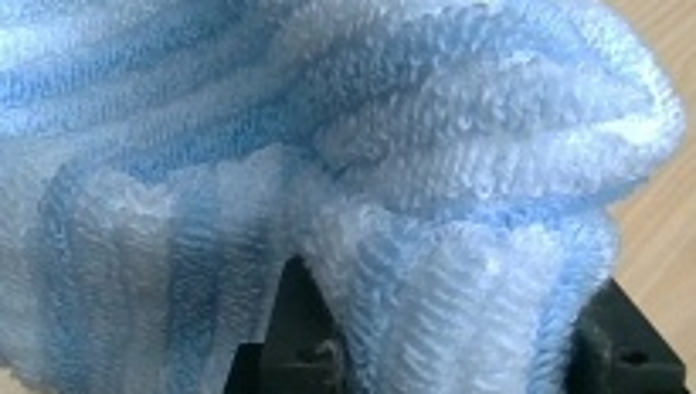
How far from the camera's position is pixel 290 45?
3.72 inches

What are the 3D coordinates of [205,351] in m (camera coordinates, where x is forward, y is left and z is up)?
(0.103, 0.020, -0.022)

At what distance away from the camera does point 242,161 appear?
0.10 m

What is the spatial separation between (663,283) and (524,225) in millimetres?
322

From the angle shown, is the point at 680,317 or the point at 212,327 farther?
the point at 680,317

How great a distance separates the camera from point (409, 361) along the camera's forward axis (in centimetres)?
7.8

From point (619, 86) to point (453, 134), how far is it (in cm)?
2.0

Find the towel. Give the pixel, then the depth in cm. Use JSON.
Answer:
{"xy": [300, 106], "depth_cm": 9.5}

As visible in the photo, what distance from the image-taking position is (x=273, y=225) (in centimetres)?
9.6

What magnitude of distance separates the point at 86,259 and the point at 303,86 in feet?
0.12

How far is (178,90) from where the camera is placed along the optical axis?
0.347 ft

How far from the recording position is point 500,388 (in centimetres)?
7.6

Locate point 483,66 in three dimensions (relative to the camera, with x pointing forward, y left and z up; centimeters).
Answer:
(8.1, -1.5, 1.4)

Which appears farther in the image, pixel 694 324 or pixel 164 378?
pixel 694 324

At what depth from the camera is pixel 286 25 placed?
95 millimetres

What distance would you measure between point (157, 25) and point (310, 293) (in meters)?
0.05

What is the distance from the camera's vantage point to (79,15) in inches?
4.44

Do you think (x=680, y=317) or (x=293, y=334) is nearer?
(x=293, y=334)
